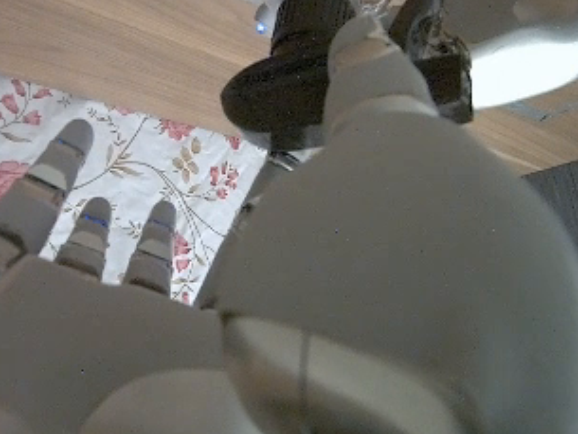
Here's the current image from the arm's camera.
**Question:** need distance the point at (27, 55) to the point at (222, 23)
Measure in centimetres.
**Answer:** 23.6 centimetres

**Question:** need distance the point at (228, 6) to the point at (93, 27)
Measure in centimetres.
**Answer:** 14.5 centimetres

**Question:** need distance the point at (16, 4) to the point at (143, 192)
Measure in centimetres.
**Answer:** 27.8 centimetres

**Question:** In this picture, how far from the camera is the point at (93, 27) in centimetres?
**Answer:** 40.4 centimetres

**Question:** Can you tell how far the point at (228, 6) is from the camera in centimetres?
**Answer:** 40.6 centimetres

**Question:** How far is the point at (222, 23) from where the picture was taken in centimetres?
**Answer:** 42.9 centimetres

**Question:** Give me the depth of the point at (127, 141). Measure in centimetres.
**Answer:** 56.8 centimetres

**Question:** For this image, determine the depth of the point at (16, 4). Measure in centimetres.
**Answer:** 35.7 centimetres

